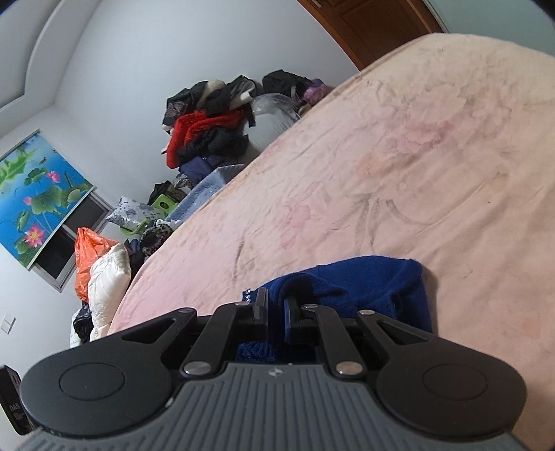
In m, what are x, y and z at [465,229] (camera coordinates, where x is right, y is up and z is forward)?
(0.133, 0.001, 0.144)

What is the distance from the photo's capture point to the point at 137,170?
2695 mm

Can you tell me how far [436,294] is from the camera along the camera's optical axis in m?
0.138

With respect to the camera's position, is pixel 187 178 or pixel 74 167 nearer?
pixel 187 178

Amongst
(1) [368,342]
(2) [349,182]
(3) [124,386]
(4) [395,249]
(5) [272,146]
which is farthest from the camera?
(5) [272,146]

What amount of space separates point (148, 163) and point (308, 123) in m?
2.643

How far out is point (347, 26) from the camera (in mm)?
1543

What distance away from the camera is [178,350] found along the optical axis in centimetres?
6.9

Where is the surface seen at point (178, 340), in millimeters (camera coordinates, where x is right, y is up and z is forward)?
(-30, -34, 71)

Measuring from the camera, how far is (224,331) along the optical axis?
7.5cm

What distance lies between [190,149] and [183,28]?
4.129 feet

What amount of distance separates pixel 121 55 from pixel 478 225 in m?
2.959

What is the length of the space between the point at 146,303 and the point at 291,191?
47.6 cm

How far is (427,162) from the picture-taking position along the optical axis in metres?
0.210

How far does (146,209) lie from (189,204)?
5.411 feet

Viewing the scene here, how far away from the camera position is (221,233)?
0.496 meters

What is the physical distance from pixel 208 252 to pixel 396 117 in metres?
0.397

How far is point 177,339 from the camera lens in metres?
0.070

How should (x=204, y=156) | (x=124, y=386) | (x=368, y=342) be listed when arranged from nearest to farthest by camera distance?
1. (x=124, y=386)
2. (x=368, y=342)
3. (x=204, y=156)

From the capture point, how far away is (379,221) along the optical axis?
8.59 inches

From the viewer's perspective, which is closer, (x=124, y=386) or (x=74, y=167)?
(x=124, y=386)

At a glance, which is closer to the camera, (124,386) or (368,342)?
(124,386)

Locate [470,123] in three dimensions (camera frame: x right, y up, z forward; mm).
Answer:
(196, 108, 186)
